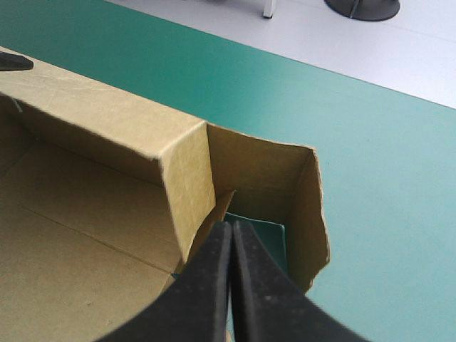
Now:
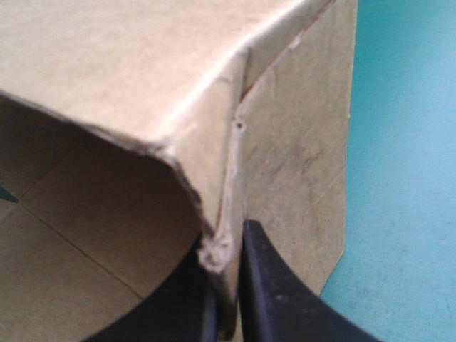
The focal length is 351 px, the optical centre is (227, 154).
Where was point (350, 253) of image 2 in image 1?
hidden
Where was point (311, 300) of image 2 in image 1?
on the gripper
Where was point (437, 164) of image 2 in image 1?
hidden
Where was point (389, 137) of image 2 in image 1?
hidden
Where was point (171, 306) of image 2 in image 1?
on the gripper
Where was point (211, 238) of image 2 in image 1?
moved
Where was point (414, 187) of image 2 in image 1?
hidden
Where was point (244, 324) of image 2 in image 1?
on the gripper
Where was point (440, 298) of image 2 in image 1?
hidden
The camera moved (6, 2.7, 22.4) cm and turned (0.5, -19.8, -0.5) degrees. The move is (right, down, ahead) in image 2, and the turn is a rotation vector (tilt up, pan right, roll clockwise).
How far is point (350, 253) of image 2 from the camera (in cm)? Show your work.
Match in image 1: hidden, so can't triangulate
Depth by eye ≈ 23.2 cm
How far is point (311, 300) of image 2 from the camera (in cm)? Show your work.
Match in image 1: it moves with the camera, so can't triangulate
Depth by eye ≈ 7.5 cm
